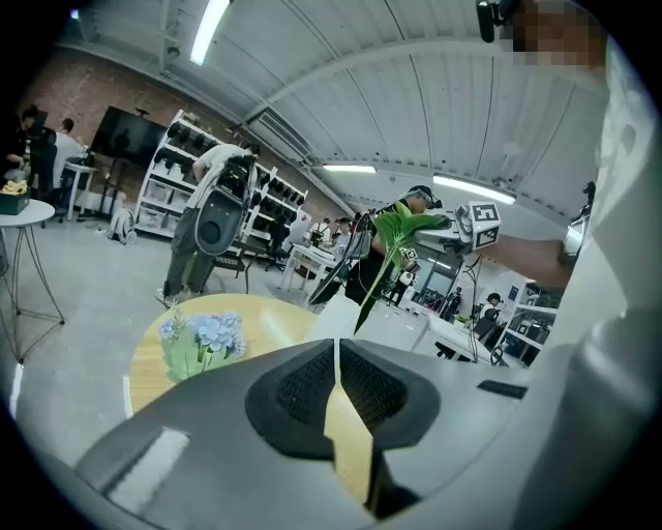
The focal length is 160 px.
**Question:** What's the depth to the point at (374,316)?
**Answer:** 3.20 m

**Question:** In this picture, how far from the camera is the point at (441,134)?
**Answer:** 1.41 m

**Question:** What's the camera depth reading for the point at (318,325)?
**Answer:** 0.22 m

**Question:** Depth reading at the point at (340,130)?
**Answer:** 2.23 m

